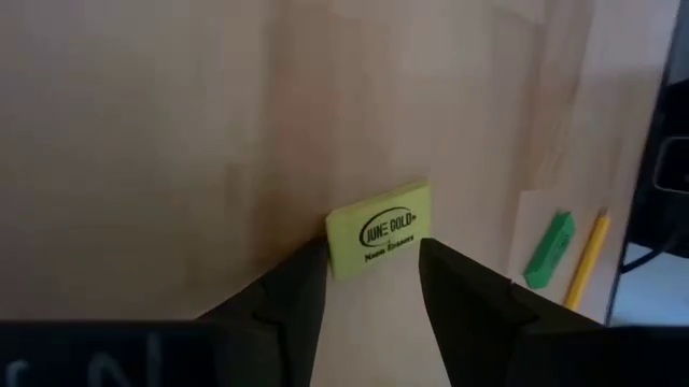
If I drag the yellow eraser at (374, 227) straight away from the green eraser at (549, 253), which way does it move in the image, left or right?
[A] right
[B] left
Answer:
[B]
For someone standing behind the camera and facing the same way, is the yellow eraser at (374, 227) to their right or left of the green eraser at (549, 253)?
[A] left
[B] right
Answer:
[A]
